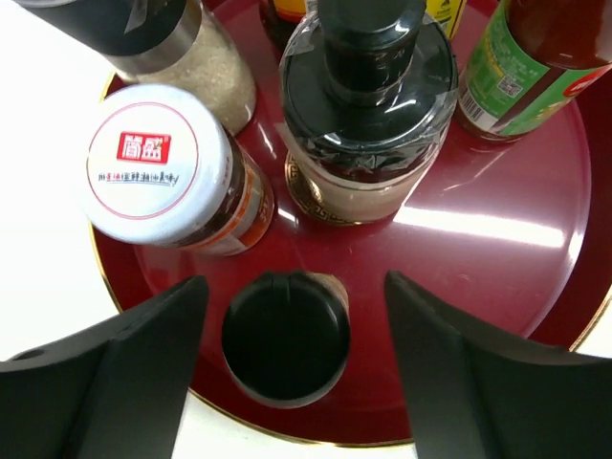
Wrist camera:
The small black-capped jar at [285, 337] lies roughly 3.9 centimeters from the fingertips.
